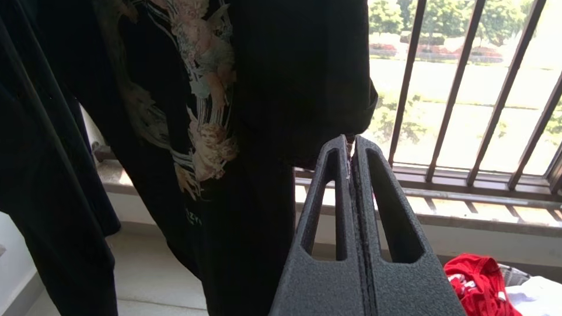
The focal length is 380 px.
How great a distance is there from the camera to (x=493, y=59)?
34.64 inches

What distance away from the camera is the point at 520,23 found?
81.1 centimetres

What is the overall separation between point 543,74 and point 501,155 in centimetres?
27.6

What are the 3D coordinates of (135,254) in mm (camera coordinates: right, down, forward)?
(-499, 333, 1351)

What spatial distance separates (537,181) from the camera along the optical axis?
109.1 centimetres

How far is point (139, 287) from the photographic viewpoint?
1264 millimetres

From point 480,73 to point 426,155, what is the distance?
29.4 centimetres

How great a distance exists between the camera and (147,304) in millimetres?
1220

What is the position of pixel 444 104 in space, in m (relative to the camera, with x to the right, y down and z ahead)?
(0.436, -0.143, 0.978)

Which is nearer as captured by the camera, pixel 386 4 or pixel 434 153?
pixel 386 4

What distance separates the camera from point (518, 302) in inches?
31.39

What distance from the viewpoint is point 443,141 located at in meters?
1.07

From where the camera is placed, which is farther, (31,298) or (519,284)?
(31,298)

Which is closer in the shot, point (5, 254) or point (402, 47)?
point (402, 47)

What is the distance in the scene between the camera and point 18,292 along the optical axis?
1.21 meters

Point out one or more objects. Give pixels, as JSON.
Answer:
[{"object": "hanging black shirt", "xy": [205, 66]}]

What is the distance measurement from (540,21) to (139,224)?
1.33m

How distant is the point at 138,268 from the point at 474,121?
115.8 cm
